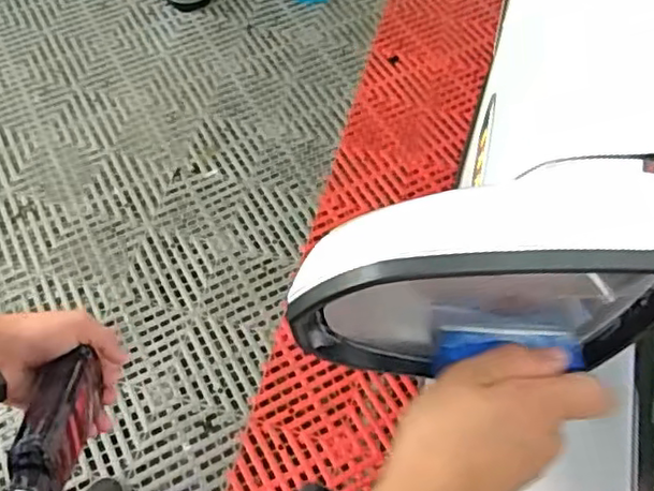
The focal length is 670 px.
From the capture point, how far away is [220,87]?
189.3cm

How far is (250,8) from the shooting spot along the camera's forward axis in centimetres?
212.2

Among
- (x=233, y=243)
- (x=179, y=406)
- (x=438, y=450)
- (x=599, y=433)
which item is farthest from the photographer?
(x=233, y=243)

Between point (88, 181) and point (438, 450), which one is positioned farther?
point (88, 181)

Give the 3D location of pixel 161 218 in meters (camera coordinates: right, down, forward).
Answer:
(-0.413, -0.068, 1.666)

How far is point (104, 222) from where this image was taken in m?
1.65

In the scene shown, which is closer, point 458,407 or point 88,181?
point 458,407

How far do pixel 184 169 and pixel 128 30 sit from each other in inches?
22.70

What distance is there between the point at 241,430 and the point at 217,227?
50.8cm

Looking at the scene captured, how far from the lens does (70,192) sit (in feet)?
5.56

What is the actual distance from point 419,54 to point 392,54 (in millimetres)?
79

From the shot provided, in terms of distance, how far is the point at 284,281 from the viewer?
1575 millimetres

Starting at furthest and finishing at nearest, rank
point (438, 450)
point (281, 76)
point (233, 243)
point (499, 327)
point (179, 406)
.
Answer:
point (281, 76) → point (233, 243) → point (179, 406) → point (499, 327) → point (438, 450)

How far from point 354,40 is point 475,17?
1.231 feet

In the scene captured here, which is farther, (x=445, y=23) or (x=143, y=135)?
(x=445, y=23)

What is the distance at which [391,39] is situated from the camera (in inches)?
79.71

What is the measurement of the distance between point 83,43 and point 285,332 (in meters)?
1.13

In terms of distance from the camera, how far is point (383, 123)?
6.093 ft

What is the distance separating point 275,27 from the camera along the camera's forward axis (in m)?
2.05

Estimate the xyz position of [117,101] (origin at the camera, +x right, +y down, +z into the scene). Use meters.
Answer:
(-0.586, -0.404, 1.853)

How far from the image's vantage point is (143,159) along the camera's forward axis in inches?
68.79

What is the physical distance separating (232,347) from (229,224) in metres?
0.33

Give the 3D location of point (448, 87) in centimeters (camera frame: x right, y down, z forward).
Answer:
(34.5, -45.2, 193.4)
